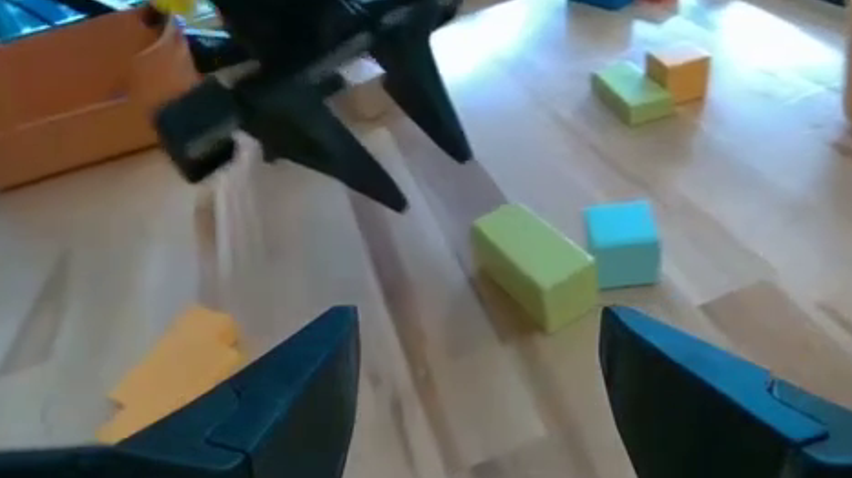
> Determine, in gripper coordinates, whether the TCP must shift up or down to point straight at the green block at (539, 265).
Down.
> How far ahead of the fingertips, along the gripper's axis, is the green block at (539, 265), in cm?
Approximately 14.4 centimeters.
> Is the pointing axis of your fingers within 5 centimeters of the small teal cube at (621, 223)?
No.
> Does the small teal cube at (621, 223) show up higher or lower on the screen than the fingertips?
Higher.
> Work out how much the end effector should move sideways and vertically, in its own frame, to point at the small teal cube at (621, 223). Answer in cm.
7.7 centimeters to the right and 3.9 centimeters down.
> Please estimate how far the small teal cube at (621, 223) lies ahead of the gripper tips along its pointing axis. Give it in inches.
Approximately 6.4 inches.
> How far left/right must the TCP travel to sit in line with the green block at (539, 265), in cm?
3.7 centimeters to the right.
